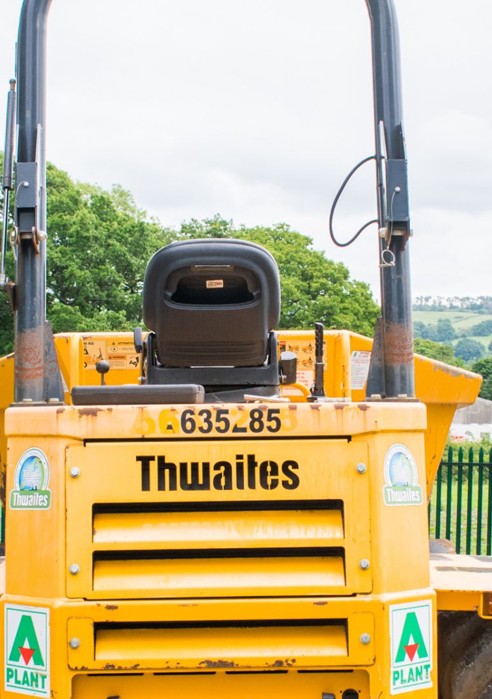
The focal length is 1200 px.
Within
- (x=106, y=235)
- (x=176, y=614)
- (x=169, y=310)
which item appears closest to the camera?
(x=176, y=614)

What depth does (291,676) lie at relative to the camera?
3628mm

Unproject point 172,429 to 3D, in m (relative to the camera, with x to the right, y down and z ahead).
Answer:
(-0.23, 0.25, 3.69)

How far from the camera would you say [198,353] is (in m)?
4.52

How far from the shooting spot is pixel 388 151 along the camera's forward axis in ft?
13.4

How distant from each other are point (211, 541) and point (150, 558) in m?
0.20

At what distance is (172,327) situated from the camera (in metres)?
4.43

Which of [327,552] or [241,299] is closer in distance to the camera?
[327,552]

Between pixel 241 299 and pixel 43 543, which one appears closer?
pixel 43 543

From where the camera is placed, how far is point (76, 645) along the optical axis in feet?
11.7

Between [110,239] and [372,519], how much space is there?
37.3 metres

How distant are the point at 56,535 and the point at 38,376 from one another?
57 cm

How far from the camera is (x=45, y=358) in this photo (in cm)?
394

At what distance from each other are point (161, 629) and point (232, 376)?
1.24 meters

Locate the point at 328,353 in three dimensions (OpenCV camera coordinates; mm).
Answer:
(412, 19, 5968)

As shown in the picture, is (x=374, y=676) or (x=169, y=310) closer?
(x=374, y=676)

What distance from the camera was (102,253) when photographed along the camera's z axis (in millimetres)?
39839

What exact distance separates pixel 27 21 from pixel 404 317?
1.63 meters

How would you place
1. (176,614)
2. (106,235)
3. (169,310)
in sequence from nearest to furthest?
(176,614) → (169,310) → (106,235)

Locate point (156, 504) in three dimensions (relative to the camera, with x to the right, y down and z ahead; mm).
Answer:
(-276, 479, 3674)

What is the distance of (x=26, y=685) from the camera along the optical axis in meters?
3.62

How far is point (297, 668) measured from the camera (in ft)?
11.8

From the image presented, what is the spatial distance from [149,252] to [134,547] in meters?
38.4
